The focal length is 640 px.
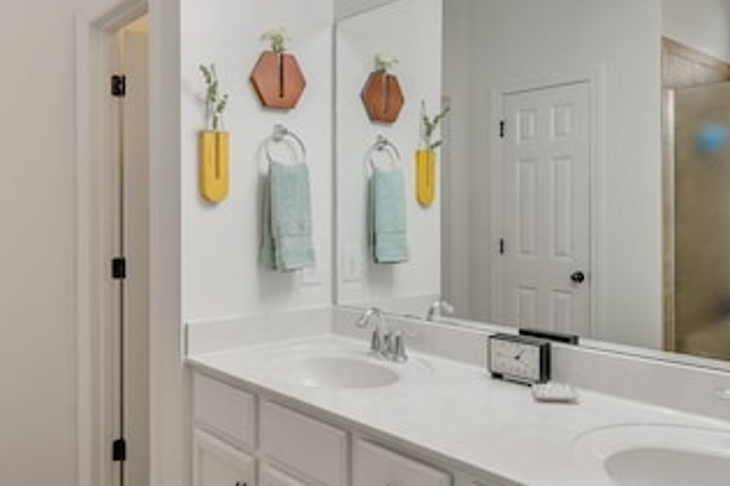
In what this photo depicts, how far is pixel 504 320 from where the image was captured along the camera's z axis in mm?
1748

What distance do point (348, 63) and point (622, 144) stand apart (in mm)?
1052

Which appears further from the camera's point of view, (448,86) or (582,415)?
(448,86)

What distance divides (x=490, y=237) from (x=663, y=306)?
531mm

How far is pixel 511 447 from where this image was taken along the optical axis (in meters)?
1.13

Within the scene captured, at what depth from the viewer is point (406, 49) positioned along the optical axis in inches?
79.7

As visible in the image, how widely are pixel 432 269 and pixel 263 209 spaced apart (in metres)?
0.57

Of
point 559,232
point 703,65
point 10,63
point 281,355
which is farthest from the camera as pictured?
point 10,63

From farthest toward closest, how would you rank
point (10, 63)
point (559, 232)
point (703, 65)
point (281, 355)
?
point (10, 63), point (281, 355), point (559, 232), point (703, 65)

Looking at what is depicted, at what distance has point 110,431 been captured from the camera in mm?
2607

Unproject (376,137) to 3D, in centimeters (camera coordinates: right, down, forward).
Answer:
(4, -36, 215)

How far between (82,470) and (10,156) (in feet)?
4.08

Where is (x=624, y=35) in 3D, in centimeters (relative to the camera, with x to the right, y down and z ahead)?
(61, -48, 146)

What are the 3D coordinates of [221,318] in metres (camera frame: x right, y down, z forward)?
(-0.43, 0.23, 1.96)

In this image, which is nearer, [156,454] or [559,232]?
[559,232]

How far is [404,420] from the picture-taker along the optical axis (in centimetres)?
130

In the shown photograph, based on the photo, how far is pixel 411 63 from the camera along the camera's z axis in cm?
201

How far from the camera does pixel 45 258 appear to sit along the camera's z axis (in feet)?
8.36

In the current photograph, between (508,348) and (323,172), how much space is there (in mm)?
931

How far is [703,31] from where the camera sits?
4.30ft

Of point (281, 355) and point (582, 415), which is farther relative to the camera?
point (281, 355)

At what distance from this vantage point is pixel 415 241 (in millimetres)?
2037

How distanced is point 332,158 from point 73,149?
1.10 m
